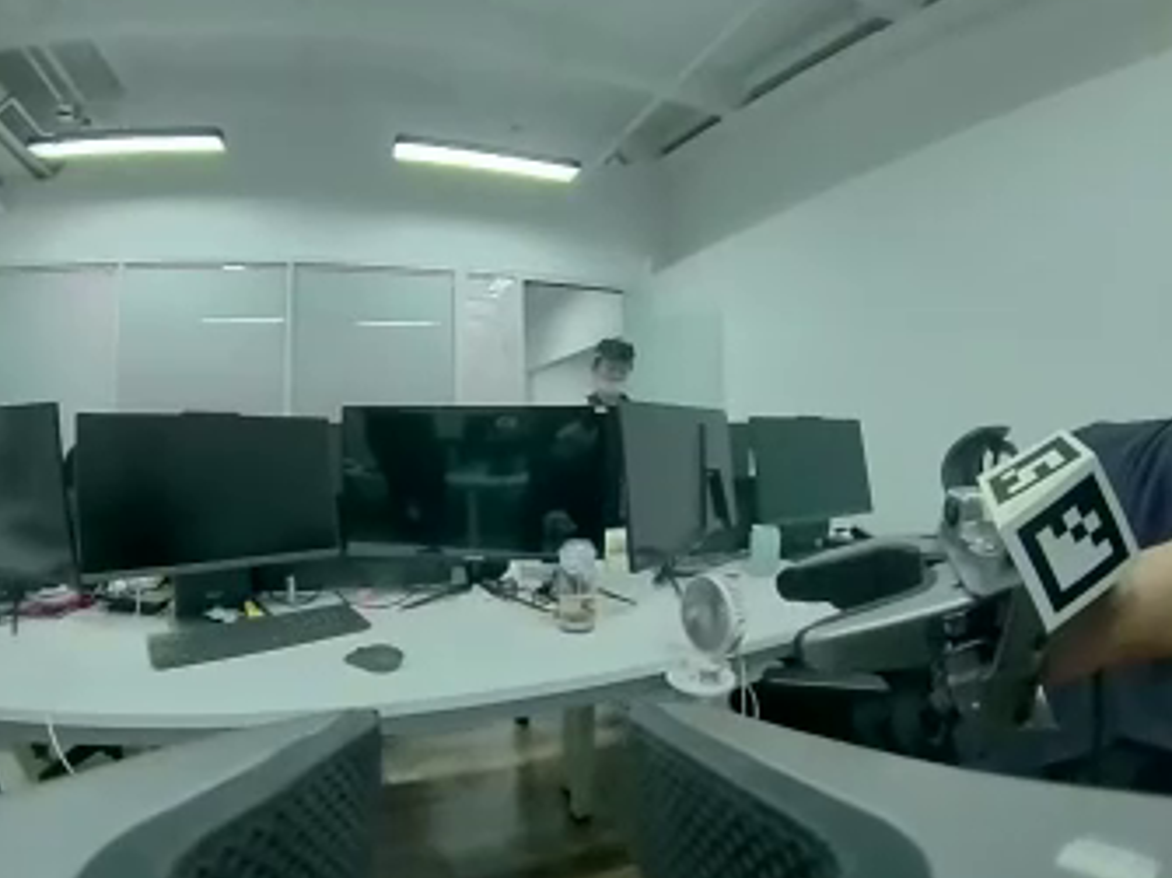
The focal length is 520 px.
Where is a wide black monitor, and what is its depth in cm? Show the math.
Pixel: (491, 484)
Edges: (477, 407), (477, 554)
Apparent size = 554 − 407 = 147 px
True size ≈ 34.5 cm
Depth = focal length × true size ÷ apparent size = 520 × 34.5 ÷ 147 = 122.0 cm
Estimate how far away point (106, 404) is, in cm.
303.9
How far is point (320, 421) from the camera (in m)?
1.193
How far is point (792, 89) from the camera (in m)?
2.880
